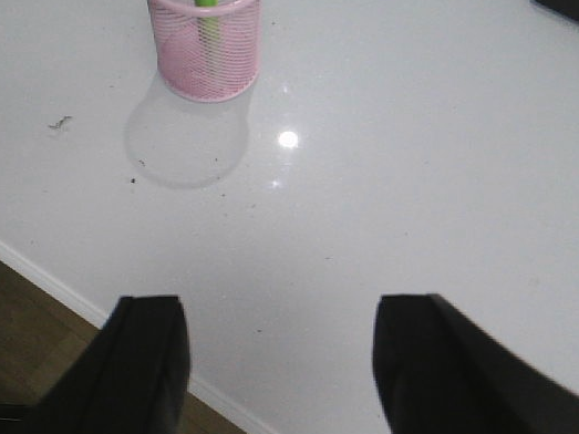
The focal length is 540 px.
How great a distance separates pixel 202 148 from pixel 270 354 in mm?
157

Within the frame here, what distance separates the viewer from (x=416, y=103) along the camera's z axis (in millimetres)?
440

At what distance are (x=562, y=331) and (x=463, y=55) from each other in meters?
0.234

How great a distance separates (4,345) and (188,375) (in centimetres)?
109.4

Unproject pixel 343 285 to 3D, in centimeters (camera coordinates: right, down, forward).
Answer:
(3.6, 4.5, 37.0)

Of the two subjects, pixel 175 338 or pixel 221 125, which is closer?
pixel 175 338

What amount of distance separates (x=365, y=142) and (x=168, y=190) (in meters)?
0.154

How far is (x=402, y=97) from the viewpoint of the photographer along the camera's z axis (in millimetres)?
441

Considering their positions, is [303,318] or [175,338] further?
[303,318]

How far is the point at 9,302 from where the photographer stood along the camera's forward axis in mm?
1087

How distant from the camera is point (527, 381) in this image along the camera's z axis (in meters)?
0.084

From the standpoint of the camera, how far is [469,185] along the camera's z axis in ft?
1.353

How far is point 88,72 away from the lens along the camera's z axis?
0.422 metres

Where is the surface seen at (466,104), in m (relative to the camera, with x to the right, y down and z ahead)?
(0.143, -0.091, 0.444)

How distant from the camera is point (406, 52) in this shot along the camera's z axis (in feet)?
1.515

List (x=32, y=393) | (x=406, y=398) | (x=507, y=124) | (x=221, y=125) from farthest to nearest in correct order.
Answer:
(x=32, y=393), (x=507, y=124), (x=221, y=125), (x=406, y=398)

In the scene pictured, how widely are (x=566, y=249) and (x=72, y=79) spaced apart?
1.272 feet

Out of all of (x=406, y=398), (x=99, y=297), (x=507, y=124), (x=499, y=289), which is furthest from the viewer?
(x=507, y=124)

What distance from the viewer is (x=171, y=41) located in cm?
36.4

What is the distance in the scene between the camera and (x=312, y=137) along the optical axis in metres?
0.417

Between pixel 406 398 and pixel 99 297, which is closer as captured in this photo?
pixel 406 398

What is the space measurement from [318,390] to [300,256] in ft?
0.284

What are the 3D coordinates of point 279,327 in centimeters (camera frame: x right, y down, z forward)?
(-0.7, 7.0, 35.4)
